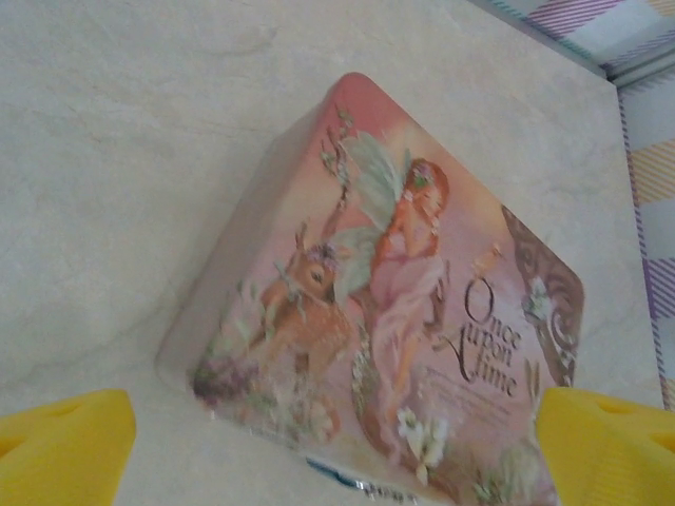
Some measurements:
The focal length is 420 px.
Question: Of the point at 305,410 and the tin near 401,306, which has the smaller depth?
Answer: The point at 305,410

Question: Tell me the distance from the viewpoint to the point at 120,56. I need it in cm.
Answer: 23.1 centimeters

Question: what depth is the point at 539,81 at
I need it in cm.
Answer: 49.0 centimeters

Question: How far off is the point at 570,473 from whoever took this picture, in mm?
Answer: 83 millimeters

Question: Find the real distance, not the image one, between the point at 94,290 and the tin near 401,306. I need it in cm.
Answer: 15.5 centimeters

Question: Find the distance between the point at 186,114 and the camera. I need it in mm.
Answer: 248 millimeters

